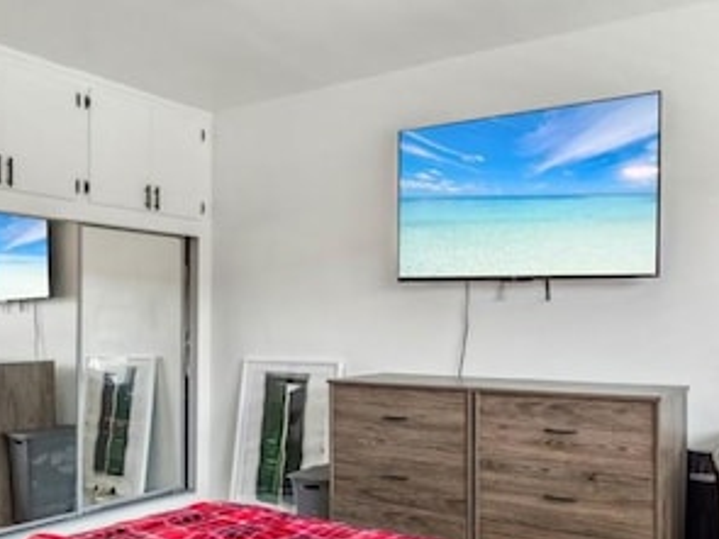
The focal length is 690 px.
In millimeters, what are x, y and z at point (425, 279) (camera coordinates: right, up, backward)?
(324, -53, -3255)

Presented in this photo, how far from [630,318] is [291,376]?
1935 millimetres

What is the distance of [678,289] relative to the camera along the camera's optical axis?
264cm

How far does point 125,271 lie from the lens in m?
4.14

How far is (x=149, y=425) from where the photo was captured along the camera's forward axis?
13.7 ft

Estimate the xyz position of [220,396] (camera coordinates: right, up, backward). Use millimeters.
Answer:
(-798, -774, -4295)

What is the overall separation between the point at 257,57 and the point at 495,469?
2.26 metres

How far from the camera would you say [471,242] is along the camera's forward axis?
3.09 metres

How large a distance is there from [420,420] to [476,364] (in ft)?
1.83

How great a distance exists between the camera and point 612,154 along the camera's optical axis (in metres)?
2.68

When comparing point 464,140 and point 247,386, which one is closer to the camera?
point 464,140

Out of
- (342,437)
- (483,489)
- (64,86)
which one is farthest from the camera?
(64,86)

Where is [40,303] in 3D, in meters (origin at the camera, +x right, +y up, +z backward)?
(-1.57, -0.20, -3.84)

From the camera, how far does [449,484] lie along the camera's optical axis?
103 inches

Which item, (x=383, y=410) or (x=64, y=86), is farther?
(x=64, y=86)

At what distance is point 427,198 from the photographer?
128 inches

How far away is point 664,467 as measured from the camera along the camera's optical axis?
7.10 feet

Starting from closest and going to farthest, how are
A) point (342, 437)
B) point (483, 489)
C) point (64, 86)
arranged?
point (483, 489) < point (342, 437) < point (64, 86)

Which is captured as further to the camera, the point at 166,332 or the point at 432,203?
the point at 166,332

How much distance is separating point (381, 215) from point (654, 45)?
4.98 ft

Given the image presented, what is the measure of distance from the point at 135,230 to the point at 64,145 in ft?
1.83

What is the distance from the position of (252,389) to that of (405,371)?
1.08m

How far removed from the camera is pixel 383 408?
2.87m
